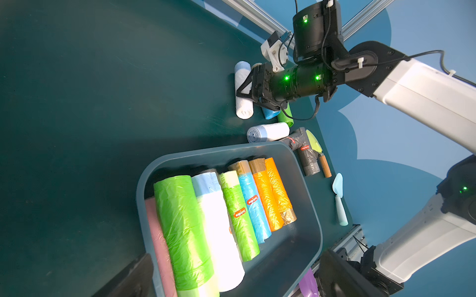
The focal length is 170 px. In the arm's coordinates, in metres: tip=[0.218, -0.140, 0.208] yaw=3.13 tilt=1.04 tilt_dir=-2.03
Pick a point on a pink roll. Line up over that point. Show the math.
Pink roll: at (158, 239)
Spot straight below the gripper: (168, 248)
Error right in the image ≈ -0.006 m
Error up in the image ≈ 0.009 m
Image right, in the arm's axes = (cos(yaw), sin(yaw)) = (cos(3.13), sin(3.13)) = (-1.000, 0.012)
Image up, in the arm's axes = (-sin(yaw), cos(yaw)) = (-0.012, -1.000)
Move = error right * image right + error up * image up = -0.006 * (-1.000, 0.012) + 0.009 * (-0.012, -1.000) = (0.006, -0.009) m
Target = tip + move = (0.218, -0.140) + (0.006, -0.009) = (0.224, -0.149) m
Length of the move = sqrt(0.006^2 + (-0.009)^2) = 0.011 m
Lined up already (within 0.02 m)? 0.011 < 0.02, so yes
